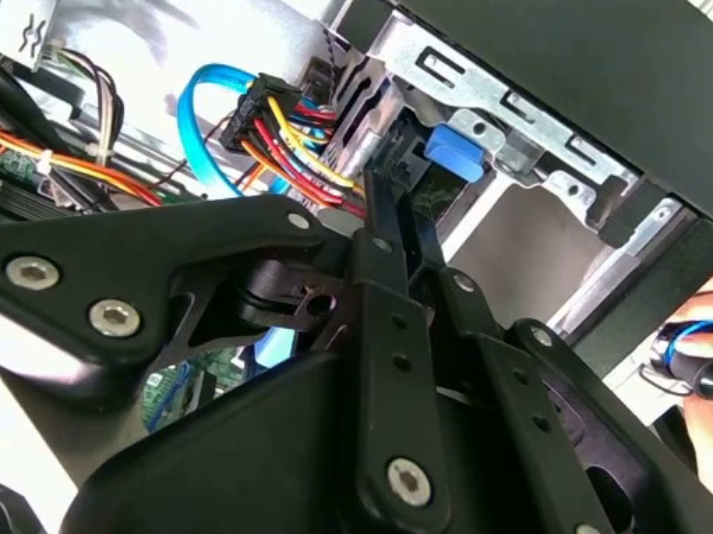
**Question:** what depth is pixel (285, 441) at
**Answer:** 7.1 centimetres

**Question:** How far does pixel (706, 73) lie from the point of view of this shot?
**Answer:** 13.2 centimetres

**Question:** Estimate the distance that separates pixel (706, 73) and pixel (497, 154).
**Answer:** 5.3 centimetres

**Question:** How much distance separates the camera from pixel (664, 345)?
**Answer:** 38.7 centimetres

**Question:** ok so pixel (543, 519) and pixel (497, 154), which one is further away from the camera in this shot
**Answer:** Pixel (497, 154)

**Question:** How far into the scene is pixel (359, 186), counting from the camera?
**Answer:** 17.0 centimetres

